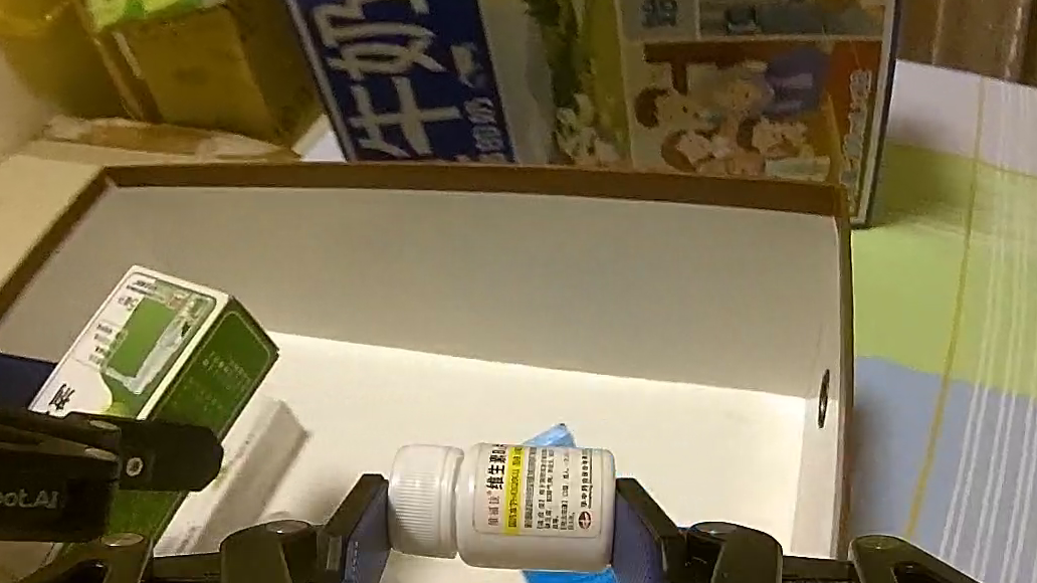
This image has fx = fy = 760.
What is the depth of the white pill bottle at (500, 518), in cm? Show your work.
True size: about 2.2 cm
Endpoints: (498, 567), (503, 445)
Apparent size = sqrt((503 - 498)^2 + (567 - 445)^2) = 122 px
Depth = focal length * true size / apparent size = 760 * 2.2 / 122 = 13.7 cm
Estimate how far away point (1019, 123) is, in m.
0.406
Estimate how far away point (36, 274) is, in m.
0.307
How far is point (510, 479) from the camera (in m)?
0.132
